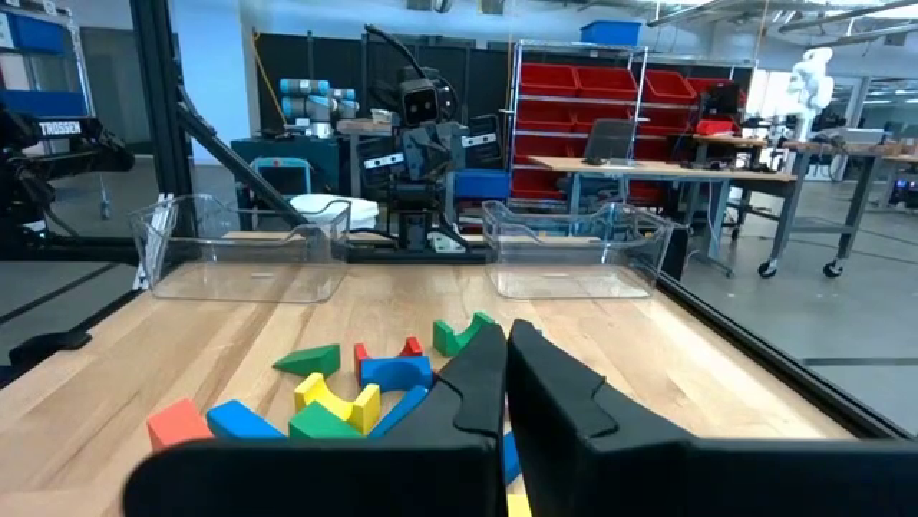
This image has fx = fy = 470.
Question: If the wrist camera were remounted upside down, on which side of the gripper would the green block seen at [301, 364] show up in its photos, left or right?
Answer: right

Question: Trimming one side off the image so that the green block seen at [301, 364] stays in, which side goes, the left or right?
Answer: right

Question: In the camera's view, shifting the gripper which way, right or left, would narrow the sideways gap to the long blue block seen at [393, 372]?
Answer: left

